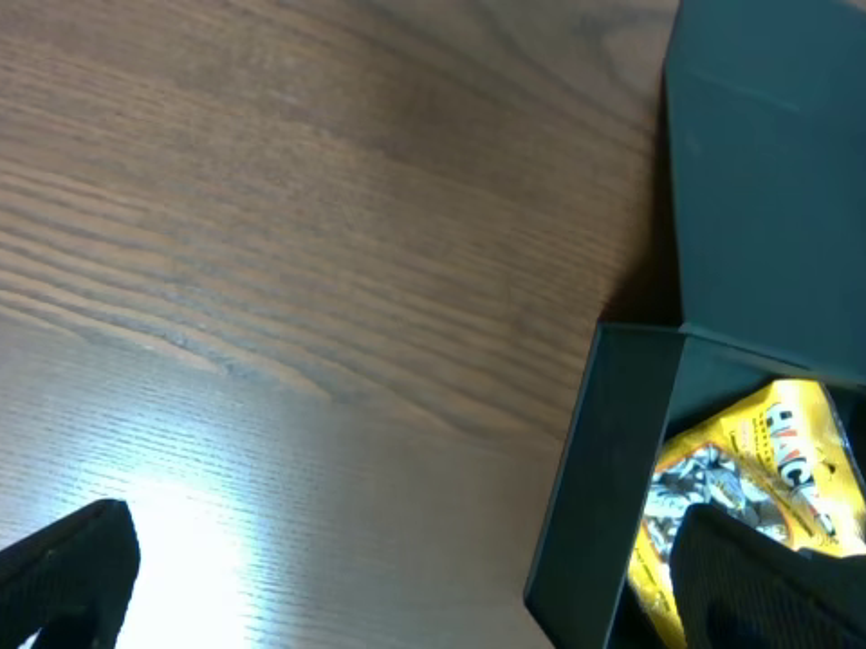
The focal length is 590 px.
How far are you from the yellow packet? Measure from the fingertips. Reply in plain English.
32.8 cm from the fingertips.

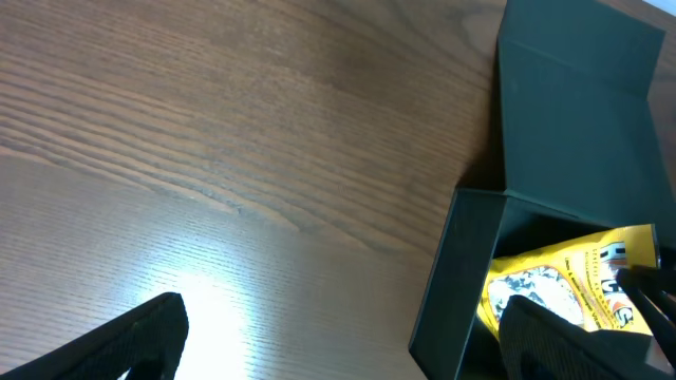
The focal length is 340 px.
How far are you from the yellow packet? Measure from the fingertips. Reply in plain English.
31.0 cm from the fingertips.

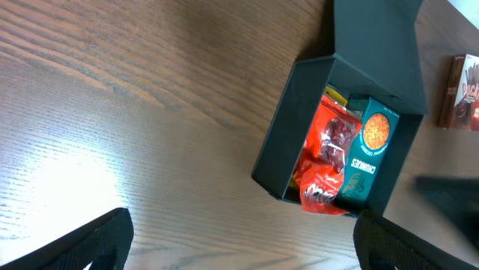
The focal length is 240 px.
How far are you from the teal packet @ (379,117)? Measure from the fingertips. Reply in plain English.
35.6 cm from the fingertips.

